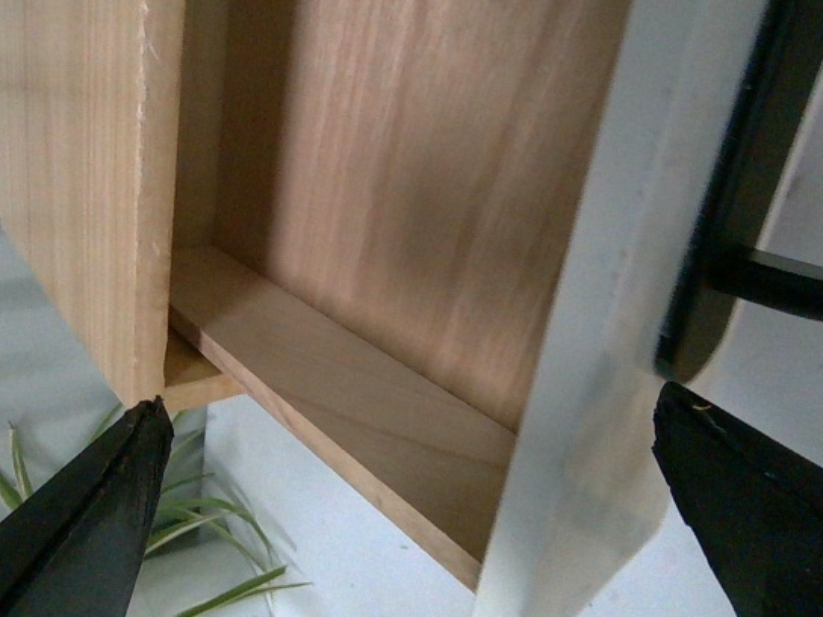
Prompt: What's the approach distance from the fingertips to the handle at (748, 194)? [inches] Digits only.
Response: 0.3

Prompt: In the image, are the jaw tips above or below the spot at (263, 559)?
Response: above

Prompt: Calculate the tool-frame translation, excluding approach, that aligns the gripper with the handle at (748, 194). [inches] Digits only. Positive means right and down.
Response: (2.1, -1.3)

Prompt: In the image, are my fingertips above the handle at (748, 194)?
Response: no

